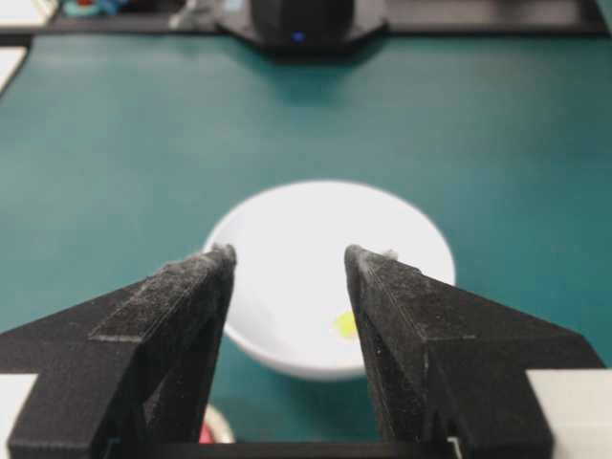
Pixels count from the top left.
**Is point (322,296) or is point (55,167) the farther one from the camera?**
point (55,167)

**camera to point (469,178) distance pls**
0.551m, roughly.

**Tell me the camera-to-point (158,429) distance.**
Approximately 0.115m.

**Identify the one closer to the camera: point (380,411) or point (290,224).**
Point (380,411) is closer to the camera.

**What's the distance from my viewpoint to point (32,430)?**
Roughly 0.077m from the viewpoint.

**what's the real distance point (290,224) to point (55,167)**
Around 0.242m.

